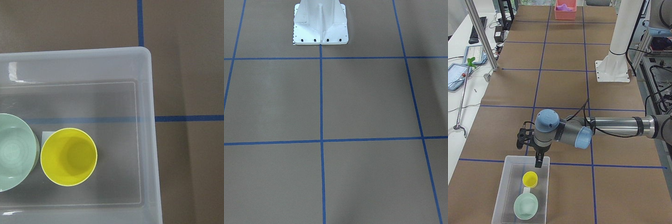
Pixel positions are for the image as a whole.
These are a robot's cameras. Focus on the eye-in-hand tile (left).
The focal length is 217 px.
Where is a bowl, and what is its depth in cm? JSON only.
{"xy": [0, 152], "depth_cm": 37.7}
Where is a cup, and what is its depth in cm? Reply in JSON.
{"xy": [68, 156], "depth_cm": 36.9}
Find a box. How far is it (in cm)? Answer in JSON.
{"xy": [149, 140], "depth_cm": 29.7}
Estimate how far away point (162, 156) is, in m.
0.368
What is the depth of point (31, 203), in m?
0.362
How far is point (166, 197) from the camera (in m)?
0.356
